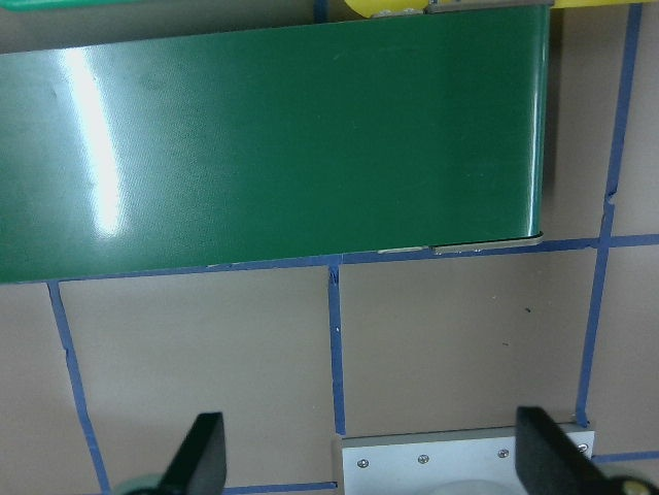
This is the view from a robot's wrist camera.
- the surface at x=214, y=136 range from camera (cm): 31
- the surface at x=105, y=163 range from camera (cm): 32
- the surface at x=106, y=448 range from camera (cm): 48
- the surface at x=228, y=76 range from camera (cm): 30
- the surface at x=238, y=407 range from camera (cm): 47
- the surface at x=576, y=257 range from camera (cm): 42
